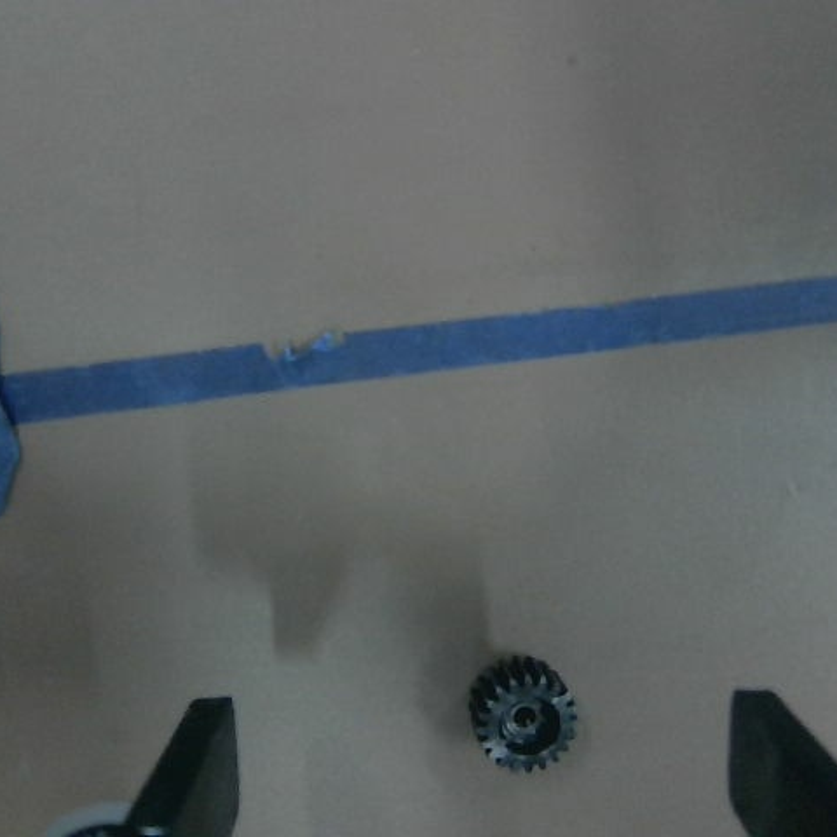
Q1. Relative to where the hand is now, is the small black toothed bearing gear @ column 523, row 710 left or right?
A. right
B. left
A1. A

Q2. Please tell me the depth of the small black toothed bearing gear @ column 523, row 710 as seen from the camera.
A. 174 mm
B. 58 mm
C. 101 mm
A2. A

